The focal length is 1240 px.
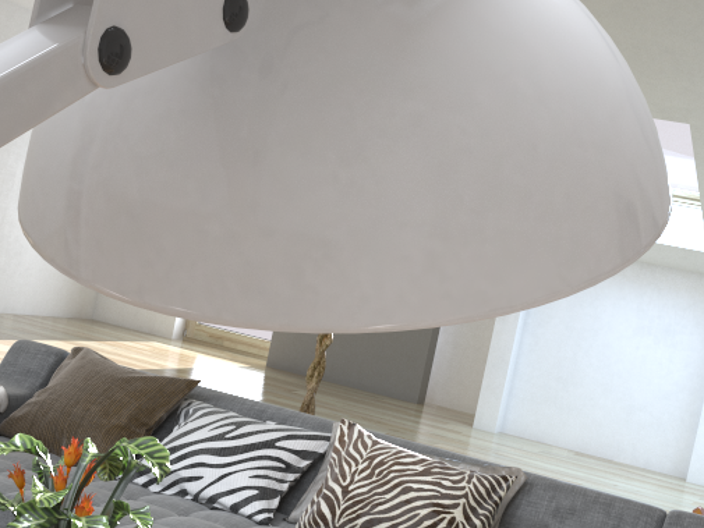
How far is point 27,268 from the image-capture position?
12.3 meters

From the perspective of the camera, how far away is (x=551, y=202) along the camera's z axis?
9.9 inches

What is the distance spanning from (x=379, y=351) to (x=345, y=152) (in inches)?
446

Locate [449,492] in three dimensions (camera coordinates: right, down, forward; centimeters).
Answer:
(26, 61, 328)

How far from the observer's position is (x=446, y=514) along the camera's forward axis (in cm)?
324

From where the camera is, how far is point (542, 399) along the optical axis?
33.8 feet

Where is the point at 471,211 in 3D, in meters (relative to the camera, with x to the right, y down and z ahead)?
(0.02, -0.01, 0.25)

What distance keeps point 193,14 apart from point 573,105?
0.27 ft

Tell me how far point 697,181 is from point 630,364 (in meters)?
2.05

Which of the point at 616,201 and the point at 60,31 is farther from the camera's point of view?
the point at 616,201

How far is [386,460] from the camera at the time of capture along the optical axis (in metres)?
3.39

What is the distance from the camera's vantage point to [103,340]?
1141 cm

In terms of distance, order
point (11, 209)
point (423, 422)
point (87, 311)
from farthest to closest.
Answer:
point (87, 311), point (11, 209), point (423, 422)

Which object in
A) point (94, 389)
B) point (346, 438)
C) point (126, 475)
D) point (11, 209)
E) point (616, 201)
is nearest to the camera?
point (616, 201)

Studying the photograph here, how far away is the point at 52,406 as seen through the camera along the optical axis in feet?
13.0

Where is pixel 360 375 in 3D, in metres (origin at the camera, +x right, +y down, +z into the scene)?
(0.08, 1.05, 11.59)

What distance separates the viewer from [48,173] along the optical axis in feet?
0.91

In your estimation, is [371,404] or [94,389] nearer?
[94,389]

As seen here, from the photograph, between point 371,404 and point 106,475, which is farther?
point 371,404

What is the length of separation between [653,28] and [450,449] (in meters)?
3.32

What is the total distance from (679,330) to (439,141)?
32.7ft

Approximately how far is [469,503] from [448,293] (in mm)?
3110

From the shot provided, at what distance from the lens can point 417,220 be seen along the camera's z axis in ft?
0.80
